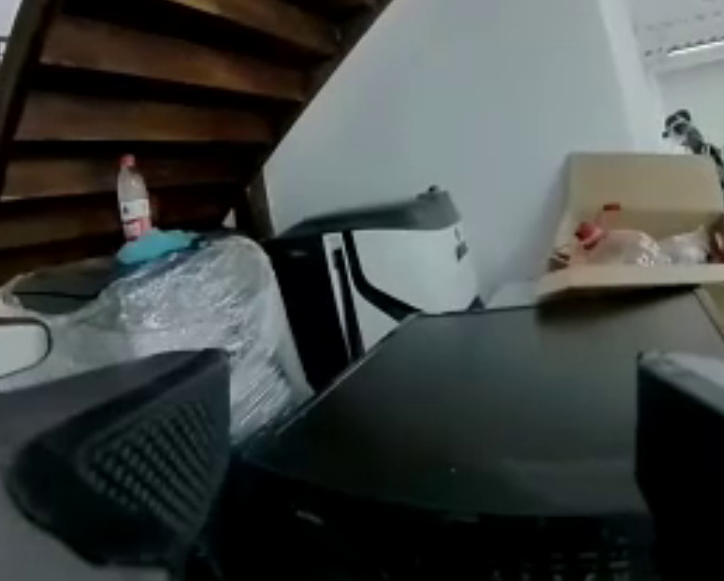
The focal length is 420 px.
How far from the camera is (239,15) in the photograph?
1160 mm

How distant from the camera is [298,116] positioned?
186.9cm

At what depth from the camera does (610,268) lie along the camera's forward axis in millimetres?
801

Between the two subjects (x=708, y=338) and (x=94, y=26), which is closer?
(x=708, y=338)

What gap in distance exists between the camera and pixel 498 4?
1.348 meters

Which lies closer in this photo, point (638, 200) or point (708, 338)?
point (708, 338)

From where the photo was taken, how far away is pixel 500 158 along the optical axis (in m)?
1.574

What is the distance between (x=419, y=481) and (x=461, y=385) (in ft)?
0.648

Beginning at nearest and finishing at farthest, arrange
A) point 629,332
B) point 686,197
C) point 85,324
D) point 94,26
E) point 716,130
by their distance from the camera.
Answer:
point 629,332, point 85,324, point 94,26, point 686,197, point 716,130

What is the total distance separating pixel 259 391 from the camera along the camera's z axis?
0.931m

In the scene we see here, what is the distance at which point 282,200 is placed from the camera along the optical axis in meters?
2.150

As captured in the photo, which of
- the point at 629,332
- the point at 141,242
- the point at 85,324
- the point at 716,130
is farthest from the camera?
the point at 716,130

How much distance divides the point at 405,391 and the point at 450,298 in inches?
31.68

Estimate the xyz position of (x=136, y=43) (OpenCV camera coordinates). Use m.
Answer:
(-0.726, -0.704, 1.094)

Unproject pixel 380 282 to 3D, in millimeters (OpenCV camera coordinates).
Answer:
(57, -25, 1361)

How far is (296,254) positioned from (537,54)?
3.903 ft

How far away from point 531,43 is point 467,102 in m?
0.357

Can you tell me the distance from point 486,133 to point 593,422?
140.1cm

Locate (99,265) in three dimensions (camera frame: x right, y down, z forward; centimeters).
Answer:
(-55.1, -2.7, 85.4)

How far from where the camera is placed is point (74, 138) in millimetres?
1176

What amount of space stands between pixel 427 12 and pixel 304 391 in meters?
1.486

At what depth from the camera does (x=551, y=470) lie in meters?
0.376

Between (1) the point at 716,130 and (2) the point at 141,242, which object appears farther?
(1) the point at 716,130
